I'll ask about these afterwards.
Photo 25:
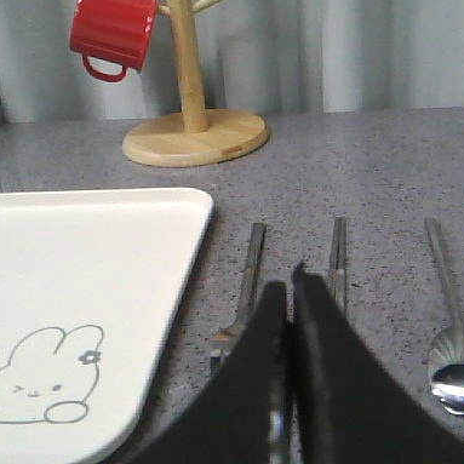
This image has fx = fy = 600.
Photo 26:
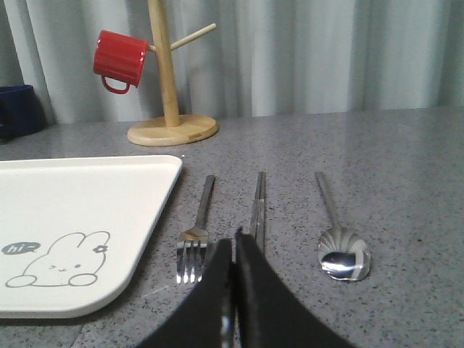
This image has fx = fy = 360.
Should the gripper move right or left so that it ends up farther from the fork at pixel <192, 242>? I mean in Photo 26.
right
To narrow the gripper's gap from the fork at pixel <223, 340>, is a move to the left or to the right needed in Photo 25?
left
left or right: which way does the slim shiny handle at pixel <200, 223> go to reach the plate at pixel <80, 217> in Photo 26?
left
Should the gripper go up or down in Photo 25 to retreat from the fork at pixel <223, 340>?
up
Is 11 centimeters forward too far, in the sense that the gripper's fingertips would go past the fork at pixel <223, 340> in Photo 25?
No
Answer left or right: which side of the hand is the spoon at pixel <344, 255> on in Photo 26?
right
